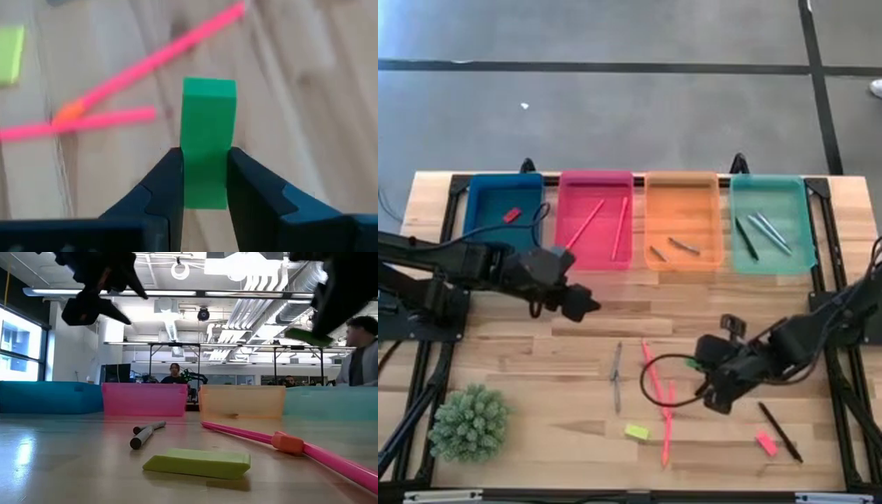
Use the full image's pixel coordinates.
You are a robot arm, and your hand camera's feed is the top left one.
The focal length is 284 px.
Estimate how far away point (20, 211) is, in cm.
20.1
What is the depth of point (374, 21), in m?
0.23
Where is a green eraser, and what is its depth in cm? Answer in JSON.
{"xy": [207, 143], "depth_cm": 9.9}
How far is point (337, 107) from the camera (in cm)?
21.2
